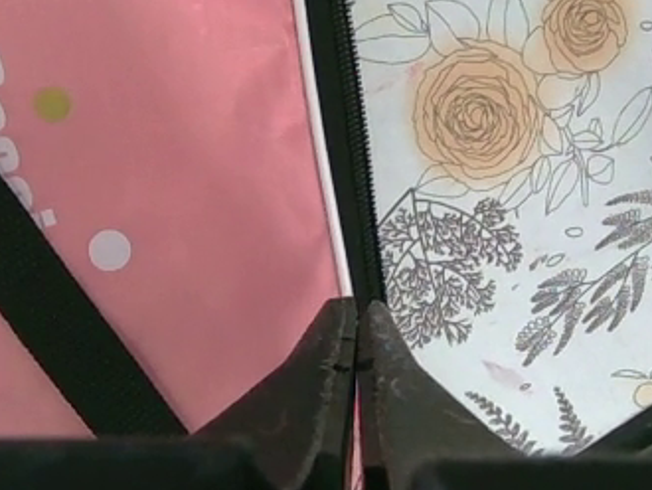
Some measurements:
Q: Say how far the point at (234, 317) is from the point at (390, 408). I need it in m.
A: The Euclidean distance from the point at (234, 317) to the point at (390, 408) measures 0.114 meters.
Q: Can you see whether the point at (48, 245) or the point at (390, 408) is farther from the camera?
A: Looking at the point at (48, 245) and the point at (390, 408), the one further back is the point at (48, 245).
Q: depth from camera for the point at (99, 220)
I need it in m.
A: Measured from the camera, the point at (99, 220) is 0.197 meters away.
